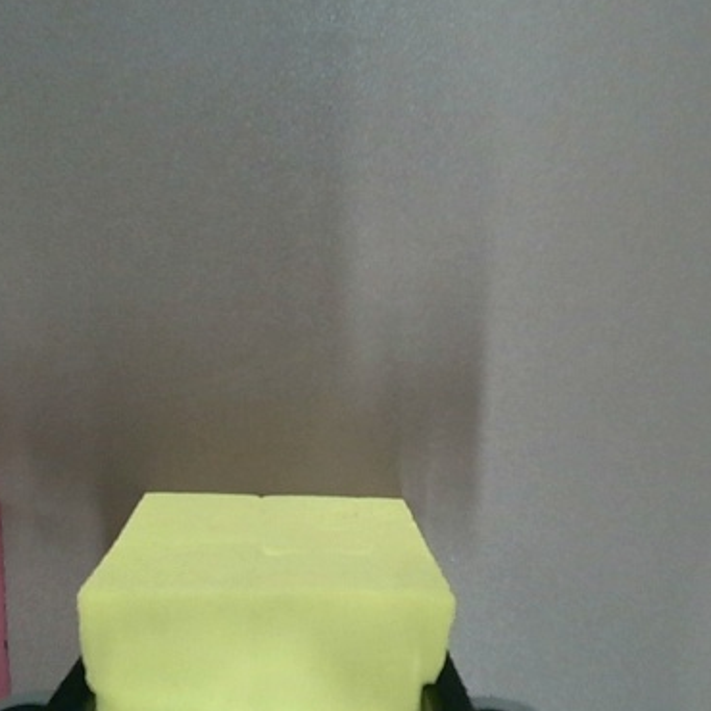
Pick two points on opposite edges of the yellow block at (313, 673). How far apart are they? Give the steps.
Real span ≈ 5.9 cm
Opposite edges: (87, 673), (437, 673)
Apparent span = 437 - 87 = 350 px
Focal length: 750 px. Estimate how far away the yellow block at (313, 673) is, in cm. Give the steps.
Depth = focal length * real span / apparent span = 750 * 5.9 / 350 = 12.6 cm
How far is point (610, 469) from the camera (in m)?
0.18
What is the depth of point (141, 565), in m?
0.13
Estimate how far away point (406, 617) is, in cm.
12.2
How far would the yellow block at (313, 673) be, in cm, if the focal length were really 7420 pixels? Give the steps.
Depth = focal length * real span / apparent span = 7420 * 5.9 / 350 = 125.1 cm
